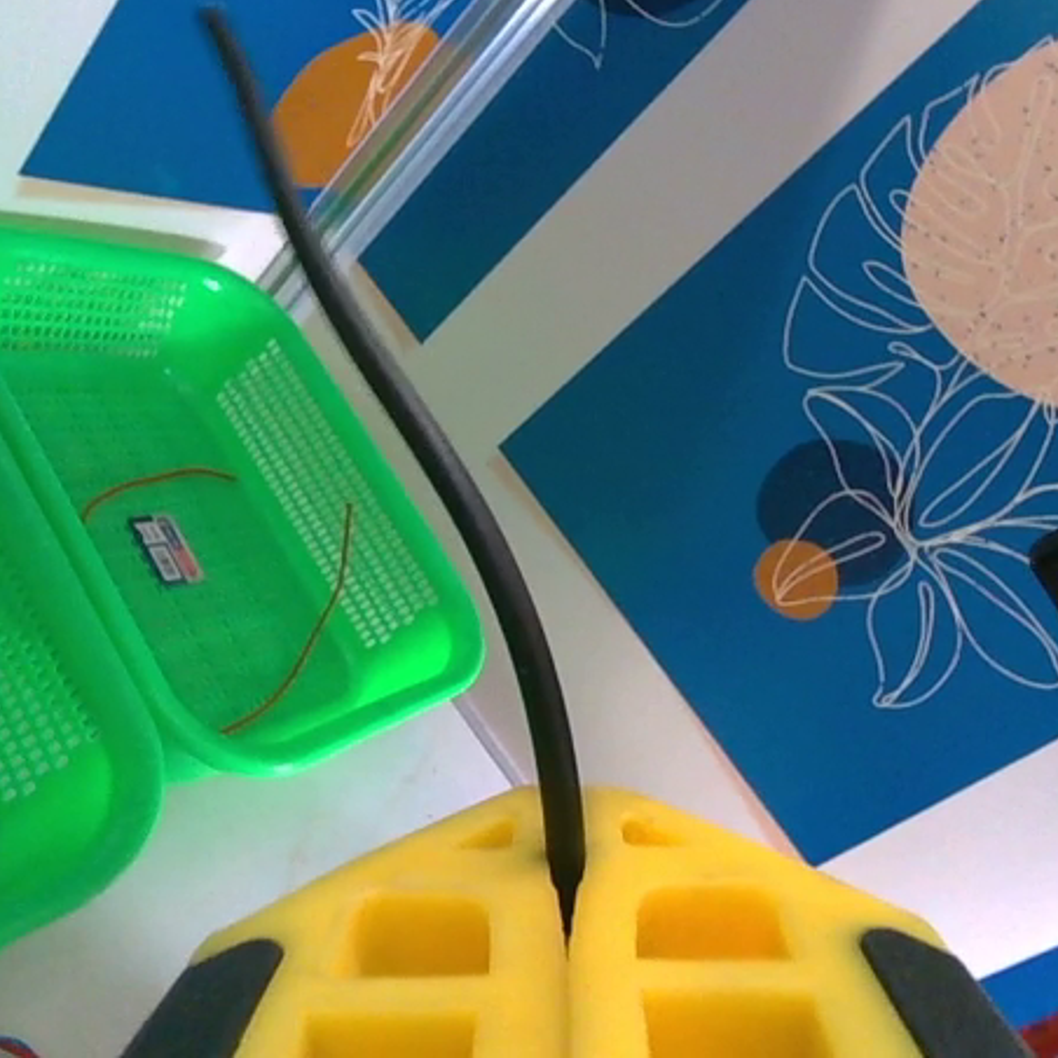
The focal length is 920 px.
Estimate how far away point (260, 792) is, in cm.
55.5
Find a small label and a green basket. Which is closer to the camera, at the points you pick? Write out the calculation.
Small label: pixel (176, 567), depth ≈ 60.7 cm
Green basket: pixel (125, 366), depth ≈ 67.6 cm
Comparison: 60.7 < 67.6
Closer: small label
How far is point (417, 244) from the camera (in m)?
0.771
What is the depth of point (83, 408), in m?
0.634
